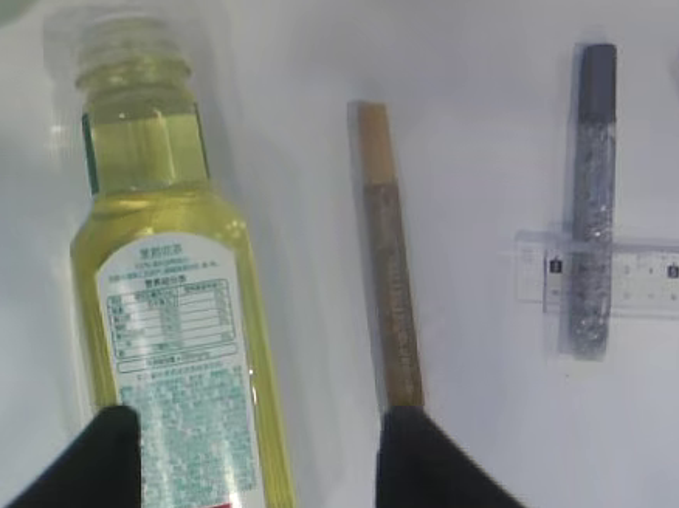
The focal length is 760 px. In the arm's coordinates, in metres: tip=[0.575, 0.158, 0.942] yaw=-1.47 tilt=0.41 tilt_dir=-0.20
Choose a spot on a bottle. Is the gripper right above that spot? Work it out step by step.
Bottle: at (174, 360)
Going straight down, the gripper lands at: (208, 370)
Offset right in the picture ~ -0.011 m
Offset up in the picture ~ 0.003 m
Picture right, in the arm's axes = (cos(yaw), sin(yaw)) = (cos(-1.47), sin(-1.47)) = (0.101, -0.995)
Picture up, in the arm's axes = (-sin(yaw), cos(yaw)) = (0.995, 0.101)
Move = offset right * picture right + offset up * picture up = -0.011 * (0.101, -0.995) + 0.003 * (0.995, 0.101) = (0.002, 0.011) m
New position = tip + move = (0.575, 0.158) + (0.002, 0.011) = (0.577, 0.169) m
Distance to move = sqrt(0.002**2 + 0.011**2) = 0.011 m
Lined up (within 0.02 m)? 0.011 < 0.02, so yes
